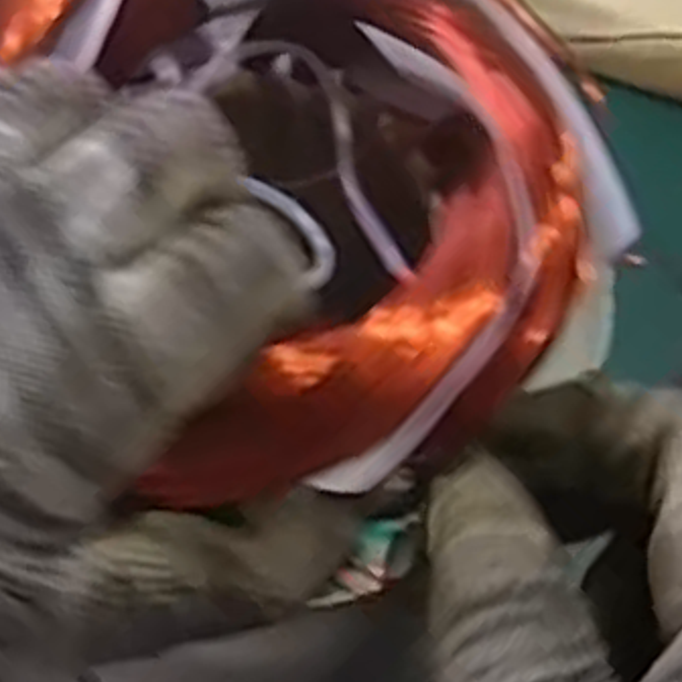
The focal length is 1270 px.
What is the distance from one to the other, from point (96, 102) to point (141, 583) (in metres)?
0.08

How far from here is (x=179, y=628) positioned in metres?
0.21

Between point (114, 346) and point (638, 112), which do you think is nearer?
point (114, 346)

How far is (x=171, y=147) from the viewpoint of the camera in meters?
0.19

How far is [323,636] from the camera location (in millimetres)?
318

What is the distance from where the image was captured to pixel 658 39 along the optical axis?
47.6 cm

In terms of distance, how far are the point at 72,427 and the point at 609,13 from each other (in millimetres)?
360

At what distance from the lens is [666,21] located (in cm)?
47.9

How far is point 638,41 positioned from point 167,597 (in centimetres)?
34.1

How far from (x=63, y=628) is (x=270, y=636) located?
0.392 feet

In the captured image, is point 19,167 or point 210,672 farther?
point 210,672

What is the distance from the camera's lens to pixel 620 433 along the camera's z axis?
0.22 meters

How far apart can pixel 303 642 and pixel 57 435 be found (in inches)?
5.98

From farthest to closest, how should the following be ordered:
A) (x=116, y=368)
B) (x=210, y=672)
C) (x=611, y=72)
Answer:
(x=611, y=72), (x=210, y=672), (x=116, y=368)

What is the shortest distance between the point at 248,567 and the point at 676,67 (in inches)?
13.09

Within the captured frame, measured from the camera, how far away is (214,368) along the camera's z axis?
0.19 meters

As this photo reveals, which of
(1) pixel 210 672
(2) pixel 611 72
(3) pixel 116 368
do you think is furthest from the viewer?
(2) pixel 611 72

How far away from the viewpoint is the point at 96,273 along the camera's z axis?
0.611ft

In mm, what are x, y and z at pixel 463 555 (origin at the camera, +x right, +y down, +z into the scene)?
(19, 34, 203)

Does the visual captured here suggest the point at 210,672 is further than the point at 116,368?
Yes

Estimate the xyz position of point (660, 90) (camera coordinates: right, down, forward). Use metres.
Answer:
(0.123, -0.096, 0.480)

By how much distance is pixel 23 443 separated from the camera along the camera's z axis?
0.18 m

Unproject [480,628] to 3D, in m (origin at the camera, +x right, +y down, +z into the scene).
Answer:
(0.021, 0.044, 0.198)
